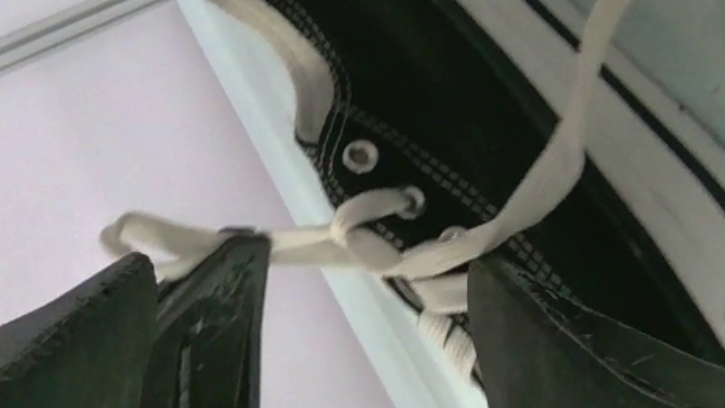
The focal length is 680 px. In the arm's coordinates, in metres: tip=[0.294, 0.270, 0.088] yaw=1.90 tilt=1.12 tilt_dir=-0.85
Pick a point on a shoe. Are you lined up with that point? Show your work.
Shoe: pixel (516, 152)
Where the gripper would land if lowered vertically: (484, 178)
Gap right in the picture ≈ 0.000 m
Gap up in the picture ≈ 0.009 m
Picture right, in the arm's axes = (cos(yaw), sin(yaw)) = (cos(1.90), sin(1.90)) = (-0.323, 0.946)
Picture up, in the arm's axes = (-sin(yaw), cos(yaw)) = (-0.946, -0.323)
Move = gap right × picture right + gap up × picture up = 0.000 × (-0.323, 0.946) + 0.009 × (-0.946, -0.323) = (-0.009, -0.003) m
New position = tip + move = (0.294, 0.270) + (-0.009, -0.003) = (0.285, 0.267) m
Distance to move = √((-0.009)² + (-0.003)²) = 0.009 m
Lined up (within 0.02 m)? 0.009 < 0.02, so yes
